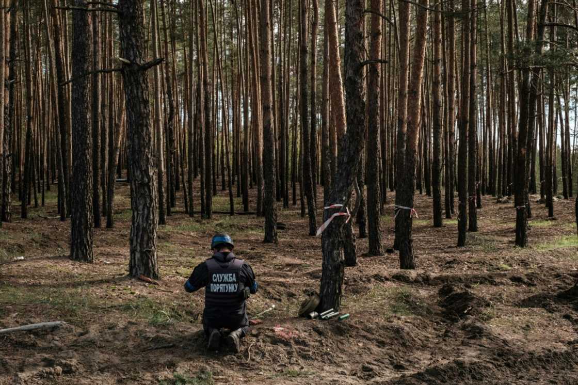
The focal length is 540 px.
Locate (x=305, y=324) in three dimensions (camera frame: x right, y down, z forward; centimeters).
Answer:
(17, 140, 575)

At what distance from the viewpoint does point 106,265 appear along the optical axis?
8.51 meters

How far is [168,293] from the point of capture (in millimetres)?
6840

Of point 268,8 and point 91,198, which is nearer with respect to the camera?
point 91,198

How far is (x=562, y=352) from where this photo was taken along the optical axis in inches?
215

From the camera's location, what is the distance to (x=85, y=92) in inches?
327

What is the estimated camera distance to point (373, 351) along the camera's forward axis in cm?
552

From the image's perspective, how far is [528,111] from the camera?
1173 centimetres

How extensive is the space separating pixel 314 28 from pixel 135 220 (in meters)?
8.67

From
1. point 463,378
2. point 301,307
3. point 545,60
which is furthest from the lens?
point 545,60

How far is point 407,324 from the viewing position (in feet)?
20.6

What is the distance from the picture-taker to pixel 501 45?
18516 millimetres

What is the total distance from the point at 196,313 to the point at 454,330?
9.85 ft

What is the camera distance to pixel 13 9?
38.3 feet

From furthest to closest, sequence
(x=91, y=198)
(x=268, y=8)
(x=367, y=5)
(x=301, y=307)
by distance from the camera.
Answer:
1. (x=367, y=5)
2. (x=268, y=8)
3. (x=91, y=198)
4. (x=301, y=307)

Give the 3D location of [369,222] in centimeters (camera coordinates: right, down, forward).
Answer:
(156, 58, 1052)

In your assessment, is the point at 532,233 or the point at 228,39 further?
the point at 228,39

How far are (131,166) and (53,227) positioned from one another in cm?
721

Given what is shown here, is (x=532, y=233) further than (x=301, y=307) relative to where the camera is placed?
Yes

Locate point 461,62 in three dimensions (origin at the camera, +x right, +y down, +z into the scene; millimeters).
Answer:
(4718, -3561, 14750)

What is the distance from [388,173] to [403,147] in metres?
16.4

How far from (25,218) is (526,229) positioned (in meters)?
12.9

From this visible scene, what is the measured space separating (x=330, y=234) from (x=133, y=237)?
110 inches
